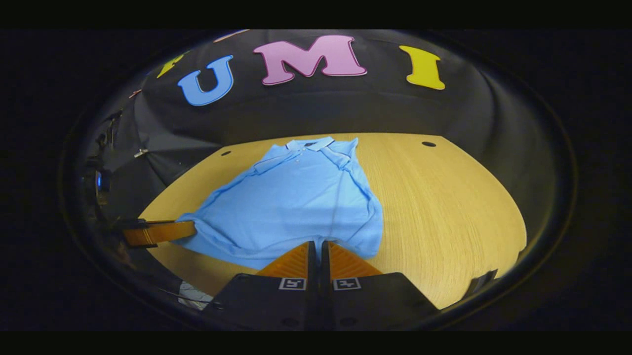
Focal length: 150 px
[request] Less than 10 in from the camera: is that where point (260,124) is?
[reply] No.
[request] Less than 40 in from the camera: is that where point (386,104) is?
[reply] Yes.
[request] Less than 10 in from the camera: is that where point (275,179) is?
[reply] No.
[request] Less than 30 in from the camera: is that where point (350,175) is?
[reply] Yes.
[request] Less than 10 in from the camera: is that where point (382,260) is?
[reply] Yes.
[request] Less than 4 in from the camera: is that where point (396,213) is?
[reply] No.
